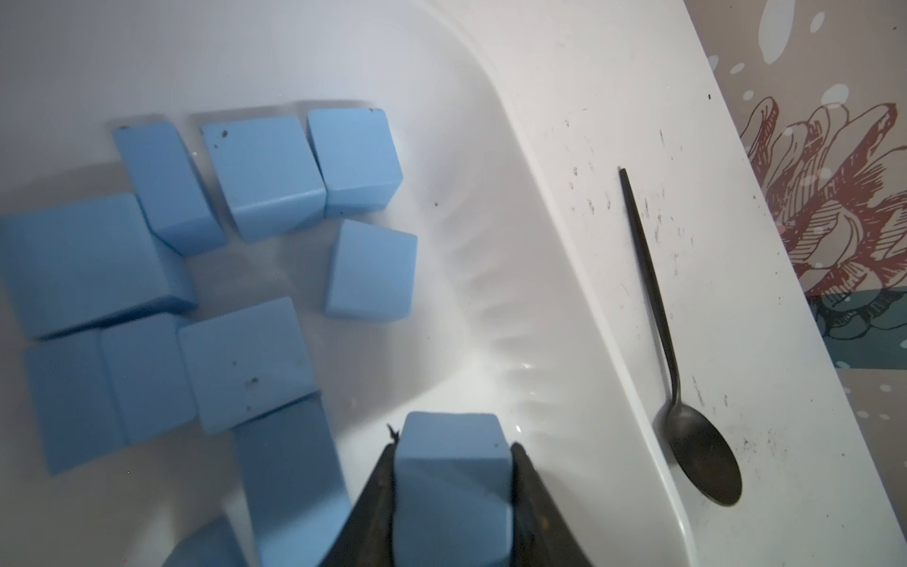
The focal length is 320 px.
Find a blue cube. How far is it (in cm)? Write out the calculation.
Location: (373, 262)
Edges: (331, 266), (414, 277)
Size in pixels = sqrt((414 - 331)^2 + (277 - 266)^2) = 84 px
Real size: about 3.0 cm
Distance from the camera = focal length * real size / size in pixels = 320 * 3.0 / 84 = 11.4 cm
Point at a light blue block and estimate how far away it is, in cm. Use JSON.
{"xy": [262, 158], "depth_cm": 10.6}
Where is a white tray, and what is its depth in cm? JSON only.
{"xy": [505, 345], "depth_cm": 15.5}
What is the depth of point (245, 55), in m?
0.100
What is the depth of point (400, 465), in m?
0.080
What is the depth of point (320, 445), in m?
0.112
